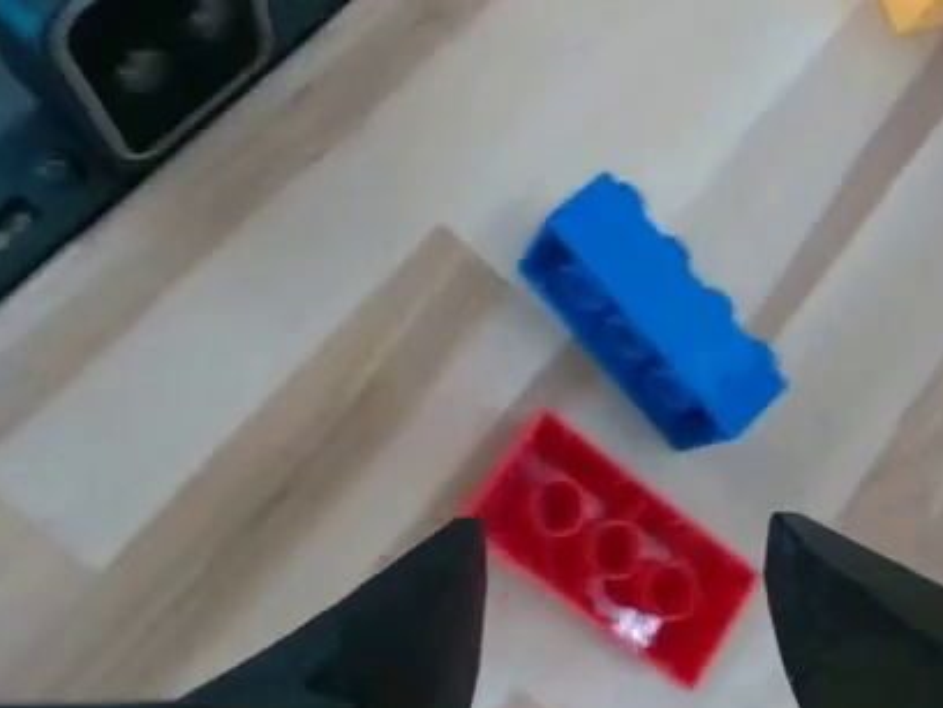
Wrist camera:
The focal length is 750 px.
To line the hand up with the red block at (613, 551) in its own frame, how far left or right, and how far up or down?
right by 0.3cm / down by 3.0cm

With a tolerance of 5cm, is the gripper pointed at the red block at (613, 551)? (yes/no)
yes

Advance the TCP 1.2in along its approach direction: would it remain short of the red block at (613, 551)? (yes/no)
yes

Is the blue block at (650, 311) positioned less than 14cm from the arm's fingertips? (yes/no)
yes

